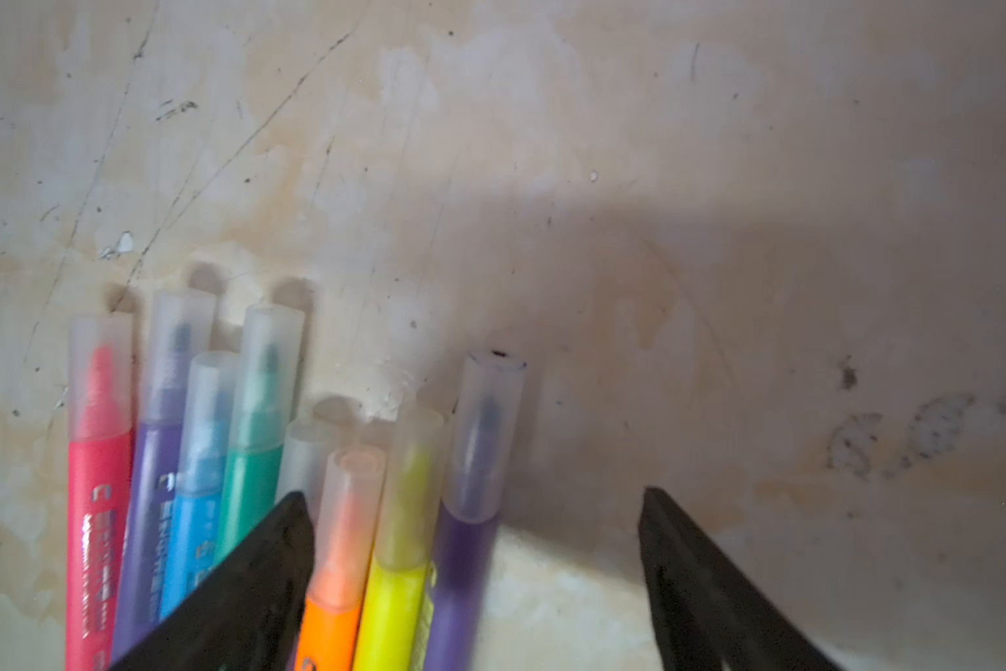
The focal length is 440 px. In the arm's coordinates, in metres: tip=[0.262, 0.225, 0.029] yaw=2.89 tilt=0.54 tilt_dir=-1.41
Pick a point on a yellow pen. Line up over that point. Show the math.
Yellow pen: at (421, 433)
Where the gripper would land: (497, 478)
Offset right in the image ≈ -0.022 m
Offset up in the image ≈ 0.010 m
Image right, in the arm's axes = (cos(yaw), sin(yaw)) = (cos(2.89), sin(2.89)) = (-0.969, 0.249)
Image up, in the arm's axes = (-sin(yaw), cos(yaw)) = (-0.249, -0.969)
Move = offset right × image right + offset up × image up = -0.022 × (-0.969, 0.249) + 0.010 × (-0.249, -0.969) = (0.019, -0.015) m
New position = tip + move = (0.262, 0.225) + (0.019, -0.015) = (0.281, 0.210) m
Length of the move = √(0.019² + (-0.015)²) = 0.024 m
Lined up before the move (within 0.02 m)? 0.024 ≥ 0.02, so no
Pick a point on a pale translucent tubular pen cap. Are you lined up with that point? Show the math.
Pale translucent tubular pen cap: at (99, 375)
Where the gripper would land: (497, 478)
Offset right in the image ≈ -0.127 m
Offset up in the image ≈ 0.020 m
Image right, in the arm's axes = (cos(yaw), sin(yaw)) = (cos(2.89), sin(2.89)) = (-0.969, 0.249)
Image up, in the arm's axes = (-sin(yaw), cos(yaw)) = (-0.249, -0.969)
Move = offset right × image right + offset up × image up = -0.127 × (-0.969, 0.249) + 0.020 × (-0.249, -0.969) = (0.118, -0.051) m
New position = tip + move = (0.262, 0.225) + (0.118, -0.051) = (0.380, 0.174) m
Length of the move = √(0.118² + (-0.051)²) = 0.129 m
Lined up (within 0.02 m)? 0.129 ≥ 0.02, so no
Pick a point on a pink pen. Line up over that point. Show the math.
Pink pen: at (99, 419)
Where the gripper would land: (497, 478)
Offset right in the image ≈ -0.126 m
Offset up in the image ≈ 0.008 m
Image right, in the arm's axes = (cos(yaw), sin(yaw)) = (cos(2.89), sin(2.89)) = (-0.969, 0.249)
Image up, in the arm's axes = (-sin(yaw), cos(yaw)) = (-0.249, -0.969)
Move = offset right × image right + offset up × image up = -0.126 × (-0.969, 0.249) + 0.008 × (-0.249, -0.969) = (0.120, -0.039) m
New position = tip + move = (0.262, 0.225) + (0.120, -0.039) = (0.382, 0.186) m
Length of the move = √(0.120² + (-0.039)²) = 0.126 m
Lined up before the move (within 0.02 m)? 0.126 ≥ 0.02, so no
